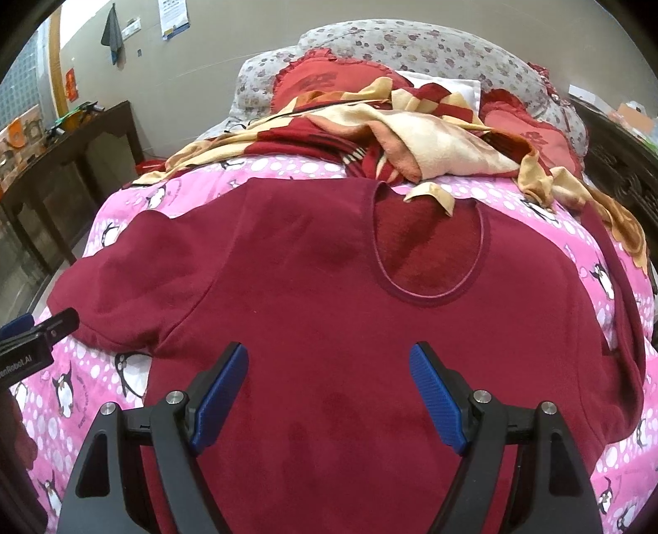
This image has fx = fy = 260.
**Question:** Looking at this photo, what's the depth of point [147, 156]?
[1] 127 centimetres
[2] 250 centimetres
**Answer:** 1

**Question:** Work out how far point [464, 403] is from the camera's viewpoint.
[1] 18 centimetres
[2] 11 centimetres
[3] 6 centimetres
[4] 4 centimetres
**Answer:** 3

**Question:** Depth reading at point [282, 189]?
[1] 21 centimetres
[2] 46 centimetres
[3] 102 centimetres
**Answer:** 1

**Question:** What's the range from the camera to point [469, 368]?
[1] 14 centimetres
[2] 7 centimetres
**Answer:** 1

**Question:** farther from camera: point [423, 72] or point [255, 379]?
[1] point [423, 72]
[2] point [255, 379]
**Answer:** 1

